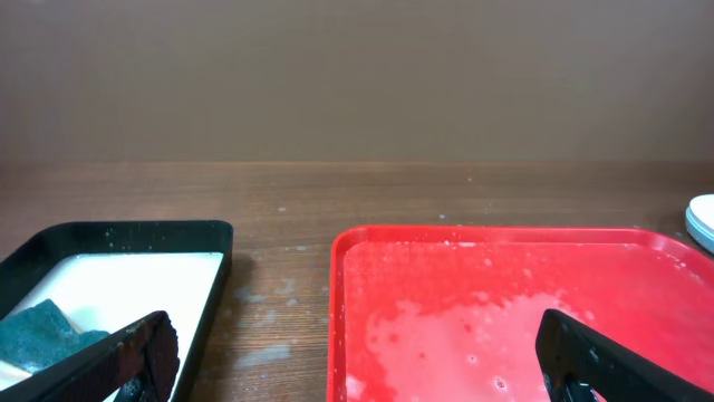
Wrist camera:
* **the tray at (444, 289) forward separation from the gripper tips along the approach axis (centimeters):** 20.7
* **L/R offset from the gripper to the tray at (444, 289) (centimeters):** 8.4 to the right
* **the green sponge horizontal side vs hand:** left
* **remaining end effector advance to the green sponge (centimeters):** 11.0
